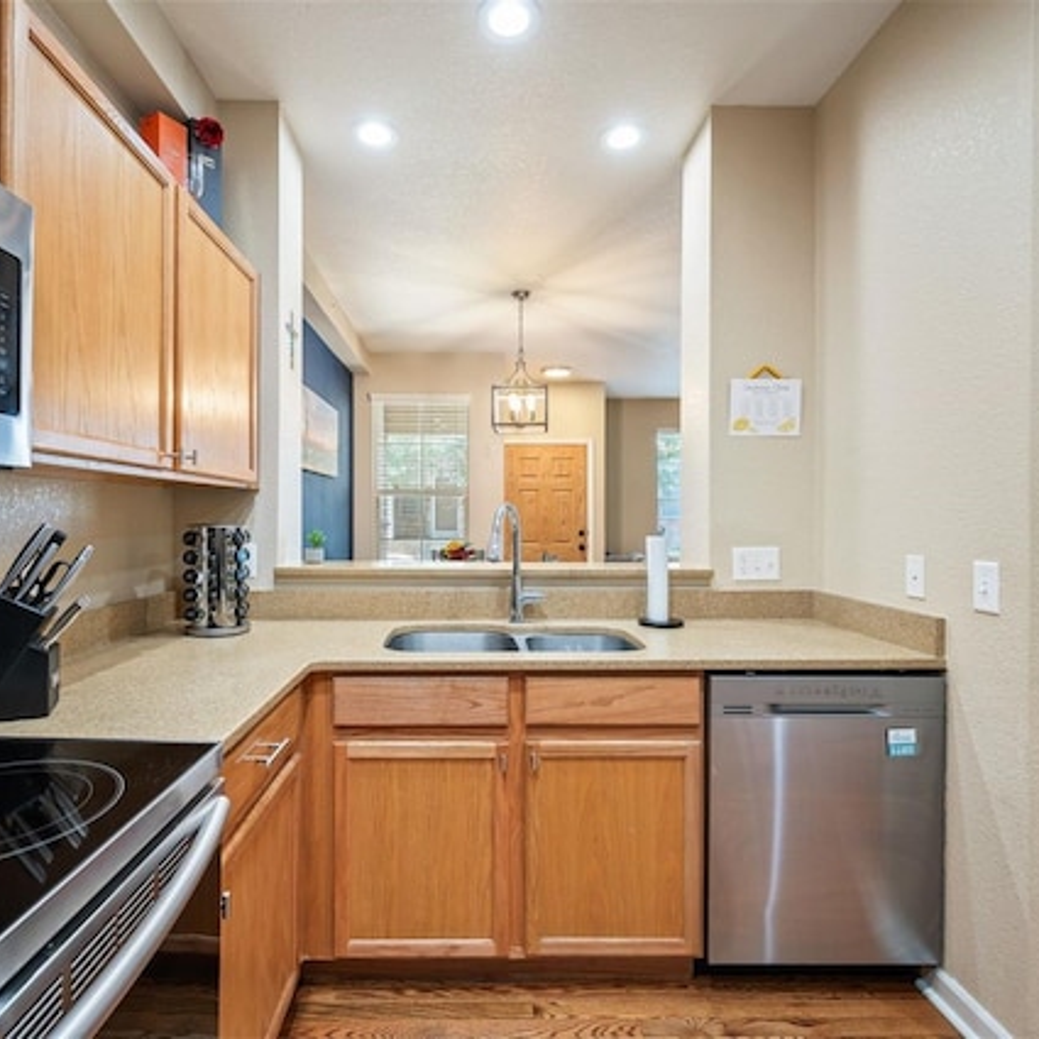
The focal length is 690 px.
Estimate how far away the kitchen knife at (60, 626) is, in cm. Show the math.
Edge pixels: (82, 597), (42, 646)
Actual span across the line of sight: about 11.4 cm
Span in pixels = sqrt((82 - 42)^2 + (646 - 597)^2) = 63 px
Depth = focal length * actual span / span in pixels = 690 * 11.4 / 63 = 124.9 cm
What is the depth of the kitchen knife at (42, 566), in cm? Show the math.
Edge pixels: (57, 529), (19, 601)
Actual span across the line of sight: about 14.5 cm
Span in pixels = sqrt((57 - 19)^2 + (601 - 529)^2) = 81 px
Depth = focal length * actual span / span in pixels = 690 * 14.5 / 81 = 123.5 cm
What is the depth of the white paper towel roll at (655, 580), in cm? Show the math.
Edge pixels: (657, 533), (657, 626)
Actual span across the line of sight: about 29.4 cm
Span in pixels = 626 - 533 = 93 px
Depth = focal length * actual span / span in pixels = 690 * 29.4 / 93 = 218.1 cm
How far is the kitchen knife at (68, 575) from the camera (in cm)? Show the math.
Edge pixels: (93, 544), (42, 607)
Actual span across the line of sight: about 14.5 cm
Span in pixels = sqrt((93 - 42)^2 + (607 - 544)^2) = 81 px
Depth = focal length * actual span / span in pixels = 690 * 14.5 / 81 = 123.5 cm
